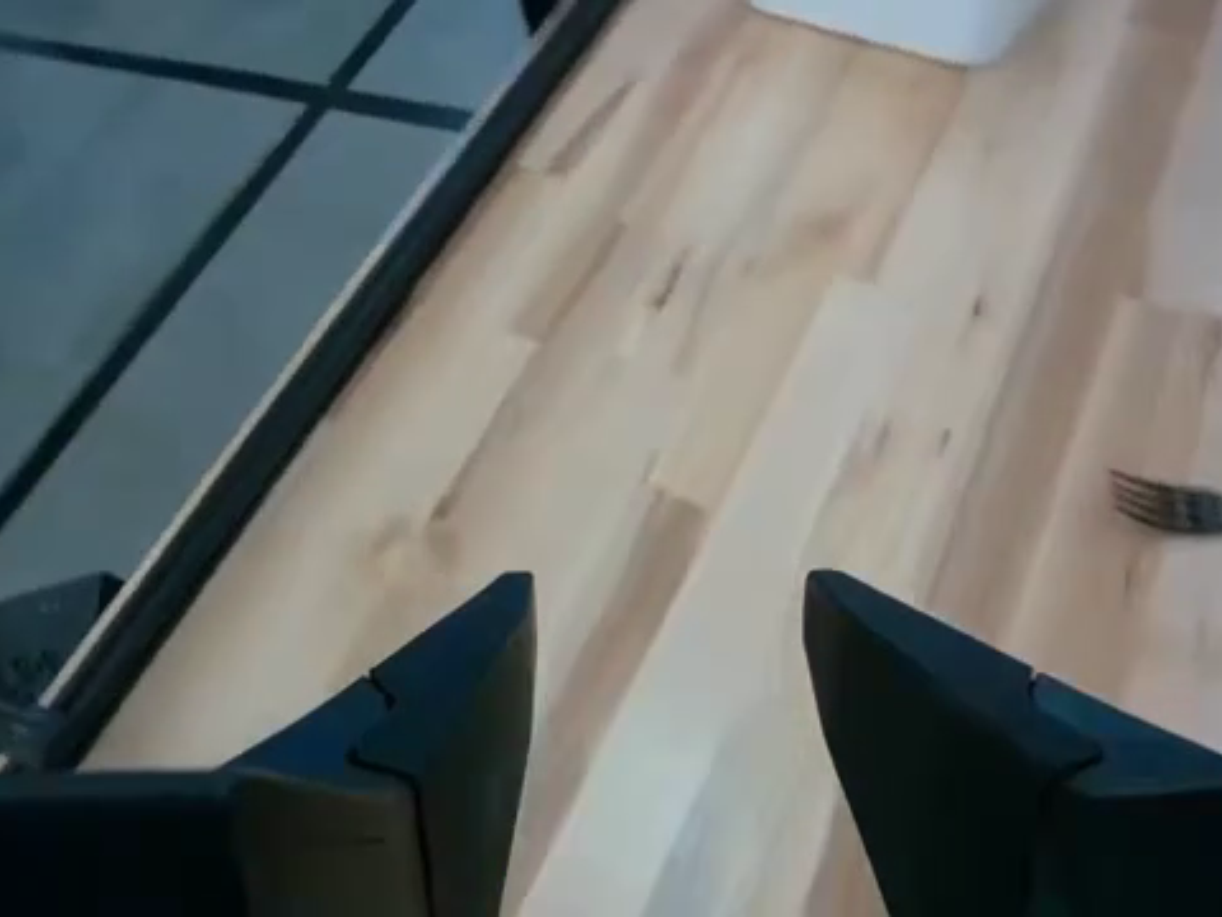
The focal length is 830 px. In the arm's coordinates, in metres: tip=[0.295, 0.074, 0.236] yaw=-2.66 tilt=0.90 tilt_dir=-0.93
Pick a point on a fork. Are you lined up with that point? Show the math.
Fork: at (1190, 510)
Going straight down, the gripper lands at: (749, 838)
Offset right in the image ~ 0.192 m
Offset up in the image ~ 0.120 m
Image right, in the arm's axes = (cos(yaw), sin(yaw)) = (cos(-2.66), sin(-2.66)) = (-0.886, -0.463)
Image up, in the arm's axes = (-sin(yaw), cos(yaw)) = (0.463, -0.886)
Move = offset right * image right + offset up * image up = 0.192 * (-0.886, -0.463) + 0.120 * (0.463, -0.886) = (-0.115, -0.195) m
Goal = tip + move = (0.295, 0.074) + (-0.115, -0.195) = (0.180, -0.121) m
Length of the move = sqrt((-0.115)**2 + (-0.195)**2) = 0.226 m
Lined up (within 0.02 m)? 0.226 >= 0.02, so no
